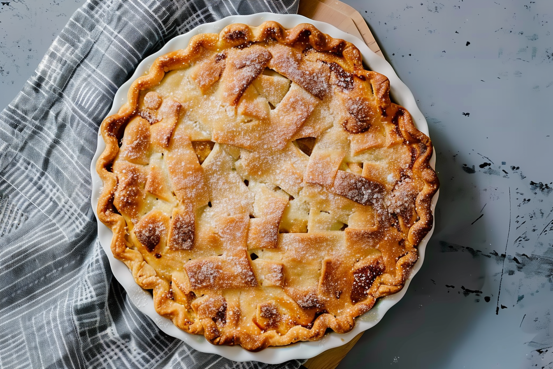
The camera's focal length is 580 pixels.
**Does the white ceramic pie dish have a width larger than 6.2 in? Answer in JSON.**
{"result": true}

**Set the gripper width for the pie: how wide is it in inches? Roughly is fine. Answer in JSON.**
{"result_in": 10}

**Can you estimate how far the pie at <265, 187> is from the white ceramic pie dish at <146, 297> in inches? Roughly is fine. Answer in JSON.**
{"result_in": 5}

